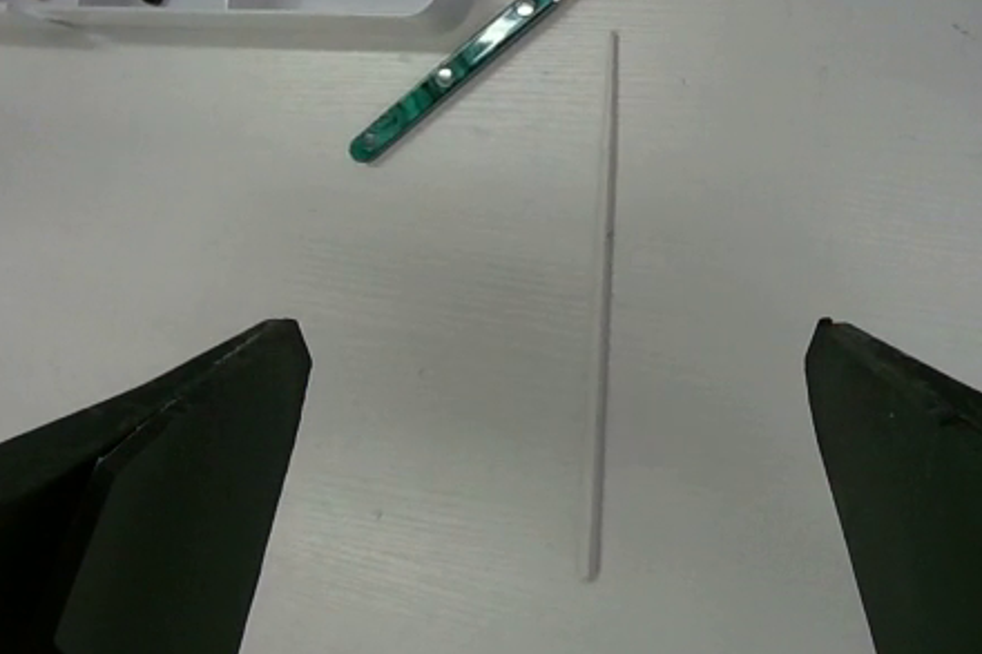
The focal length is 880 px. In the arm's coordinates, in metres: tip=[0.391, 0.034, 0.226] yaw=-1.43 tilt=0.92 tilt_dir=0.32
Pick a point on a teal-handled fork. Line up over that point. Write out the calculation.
Teal-handled fork: pixel (538, 3)
Going straight down, the gripper lands at: (687, 291)
Error right in the picture ≈ -0.060 m
Error up in the picture ≈ 0.123 m
Picture right, in the arm's axes = (cos(yaw), sin(yaw)) = (cos(-1.43), sin(-1.43)) = (0.140, -0.990)
Picture up, in the arm's axes = (-sin(yaw), cos(yaw)) = (0.990, 0.140)
Move = error right × picture right + error up × picture up = -0.060 × (0.140, -0.990) + 0.123 × (0.990, 0.140) = (0.113, 0.077) m
New position = tip + move = (0.391, 0.034) + (0.113, 0.077) = (0.504, 0.111) m
Distance to move = √(0.113² + 0.077²) = 0.137 m
Lined up already (within 0.02 m)? 0.137 ≥ 0.02, so no
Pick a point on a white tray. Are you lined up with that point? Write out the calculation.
White tray: pixel (246, 14)
Going straight down, the gripper lands at: (687, 291)
Error right in the picture ≈ -0.186 m
Error up in the picture ≈ 0.121 m
Picture right, in the arm's axes = (cos(yaw), sin(yaw)) = (cos(-1.43), sin(-1.43)) = (0.140, -0.990)
Picture up, in the arm's axes = (-sin(yaw), cos(yaw)) = (0.990, 0.140)
Move = error right × picture right + error up × picture up = -0.186 × (0.140, -0.990) + 0.121 × (0.990, 0.140) = (0.094, 0.201) m
New position = tip + move = (0.391, 0.034) + (0.094, 0.201) = (0.485, 0.235) m
Distance to move = √(0.094² + 0.201²) = 0.222 m
Lined up (within 0.02 m)? 0.222 ≥ 0.02, so no
